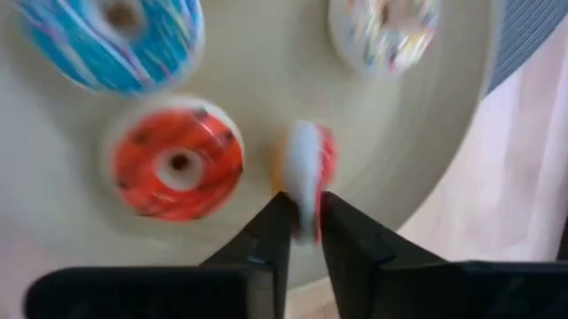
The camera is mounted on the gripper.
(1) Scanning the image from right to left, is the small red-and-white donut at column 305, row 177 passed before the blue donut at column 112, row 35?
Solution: yes
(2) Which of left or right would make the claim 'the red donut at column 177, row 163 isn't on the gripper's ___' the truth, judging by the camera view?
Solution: right
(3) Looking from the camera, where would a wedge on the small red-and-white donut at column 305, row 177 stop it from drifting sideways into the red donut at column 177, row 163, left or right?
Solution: left
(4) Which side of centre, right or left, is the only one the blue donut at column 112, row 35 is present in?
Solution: left
